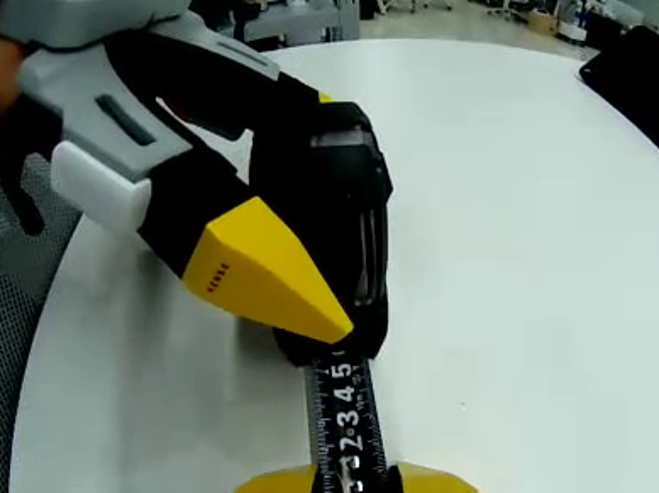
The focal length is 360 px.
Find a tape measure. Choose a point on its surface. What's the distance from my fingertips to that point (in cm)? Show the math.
Where the fingertips would meet: pixel (356, 462), depth ≈ 12.5 cm
Tape measure: pixel (344, 427), depth ≈ 12.1 cm
Ahead = object depth - fingertip depth = 12.1 - 12.5 = -0.4 cm
Right of the fingertips ≈ -0.4 cm
Down from the fingertips ≈ -1.6 cm
Straight-line distance = √(ahead² + right² + down²) = √((-0.4)² + (-0.4)² + (-1.6)²) = 1.7 cm
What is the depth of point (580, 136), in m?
0.254
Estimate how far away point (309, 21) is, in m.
0.715
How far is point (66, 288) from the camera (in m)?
0.185
